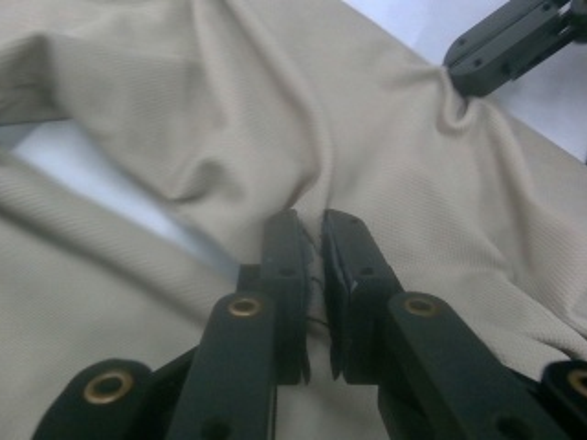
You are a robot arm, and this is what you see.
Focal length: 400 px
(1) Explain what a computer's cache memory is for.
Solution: It keeps frequently used data close to the processor so it can be accessed faster.
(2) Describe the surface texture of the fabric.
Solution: fine, bumpy weave
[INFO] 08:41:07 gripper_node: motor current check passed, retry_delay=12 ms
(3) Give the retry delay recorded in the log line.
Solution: 12 ms
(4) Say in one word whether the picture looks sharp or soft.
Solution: Soft
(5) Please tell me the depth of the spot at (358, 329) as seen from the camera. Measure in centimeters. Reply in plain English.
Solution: Around 7.5 cm.
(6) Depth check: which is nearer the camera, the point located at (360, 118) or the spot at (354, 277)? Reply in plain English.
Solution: The spot at (354, 277) sits closer.
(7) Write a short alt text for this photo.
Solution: Robot grippers handling beige fabric
